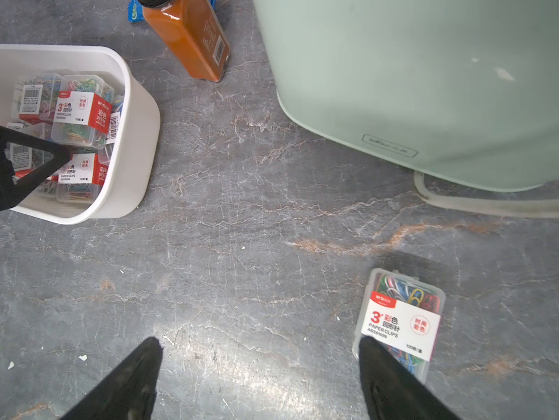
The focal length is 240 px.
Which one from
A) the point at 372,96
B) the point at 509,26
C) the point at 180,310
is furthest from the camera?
the point at 180,310

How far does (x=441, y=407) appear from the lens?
0.065 meters

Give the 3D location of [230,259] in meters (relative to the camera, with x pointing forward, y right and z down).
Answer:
(0.242, -0.051, 0.047)

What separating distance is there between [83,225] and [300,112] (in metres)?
0.288

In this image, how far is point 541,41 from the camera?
0.084 m

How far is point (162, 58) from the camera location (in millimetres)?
281

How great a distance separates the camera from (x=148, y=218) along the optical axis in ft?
0.862

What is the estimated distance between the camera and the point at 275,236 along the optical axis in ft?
0.777

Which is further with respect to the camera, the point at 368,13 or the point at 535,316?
the point at 535,316

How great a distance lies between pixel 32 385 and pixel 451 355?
0.456 metres

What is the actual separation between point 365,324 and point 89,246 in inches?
12.32

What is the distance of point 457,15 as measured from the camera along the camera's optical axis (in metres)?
0.088

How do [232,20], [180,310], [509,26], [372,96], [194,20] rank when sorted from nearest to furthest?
1. [509,26]
2. [372,96]
3. [194,20]
4. [180,310]
5. [232,20]

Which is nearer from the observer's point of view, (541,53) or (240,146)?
(541,53)

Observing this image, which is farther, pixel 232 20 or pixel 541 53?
pixel 232 20

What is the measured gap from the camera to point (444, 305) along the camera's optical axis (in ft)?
0.682

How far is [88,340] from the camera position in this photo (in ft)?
0.856

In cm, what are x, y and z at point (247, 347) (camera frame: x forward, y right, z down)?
(23.0, -3.2, 12.5)

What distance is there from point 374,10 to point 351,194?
5.77 inches

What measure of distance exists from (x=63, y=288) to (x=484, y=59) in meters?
0.415

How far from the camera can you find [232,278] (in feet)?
0.786

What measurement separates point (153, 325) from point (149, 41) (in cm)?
31.9

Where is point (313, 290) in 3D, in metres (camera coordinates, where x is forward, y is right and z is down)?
(0.226, 0.030, 0.070)
